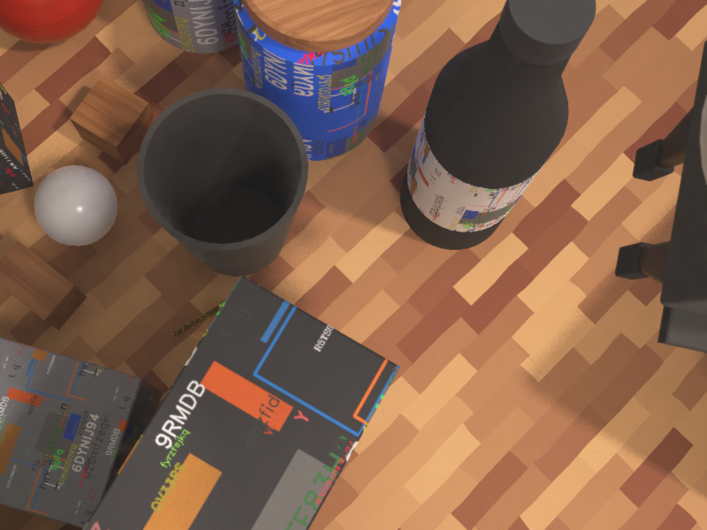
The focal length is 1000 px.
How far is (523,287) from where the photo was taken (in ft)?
1.822

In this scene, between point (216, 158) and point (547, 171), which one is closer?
point (216, 158)

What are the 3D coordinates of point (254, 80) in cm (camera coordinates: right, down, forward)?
(-4.9, -9.0, 48.8)

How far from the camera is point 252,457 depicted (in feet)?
1.057

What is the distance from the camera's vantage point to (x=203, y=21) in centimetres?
53.3

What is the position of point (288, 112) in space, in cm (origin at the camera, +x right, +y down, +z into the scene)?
(-3.2, -7.6, 49.5)

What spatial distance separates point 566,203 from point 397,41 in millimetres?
137

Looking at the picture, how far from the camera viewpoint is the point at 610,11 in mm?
596

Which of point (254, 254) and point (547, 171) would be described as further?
point (547, 171)

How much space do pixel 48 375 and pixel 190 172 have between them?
0.125 metres

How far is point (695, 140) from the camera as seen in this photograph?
26.0cm

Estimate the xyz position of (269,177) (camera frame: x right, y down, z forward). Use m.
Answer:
(-0.045, -0.046, 0.529)

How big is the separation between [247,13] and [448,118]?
10.1 cm

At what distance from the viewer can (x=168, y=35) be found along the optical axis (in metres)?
0.560

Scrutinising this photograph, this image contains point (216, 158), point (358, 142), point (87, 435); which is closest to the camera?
point (87, 435)

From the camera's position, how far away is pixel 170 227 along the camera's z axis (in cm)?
44.2

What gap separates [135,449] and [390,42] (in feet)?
0.757

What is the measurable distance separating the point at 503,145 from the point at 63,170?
9.41 inches

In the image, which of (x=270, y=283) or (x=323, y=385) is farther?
(x=270, y=283)

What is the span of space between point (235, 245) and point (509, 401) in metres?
0.188

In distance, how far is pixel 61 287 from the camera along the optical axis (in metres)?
0.511

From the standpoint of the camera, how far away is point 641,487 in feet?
1.752

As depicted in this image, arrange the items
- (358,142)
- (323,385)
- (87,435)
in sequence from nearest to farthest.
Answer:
(323,385) → (87,435) → (358,142)
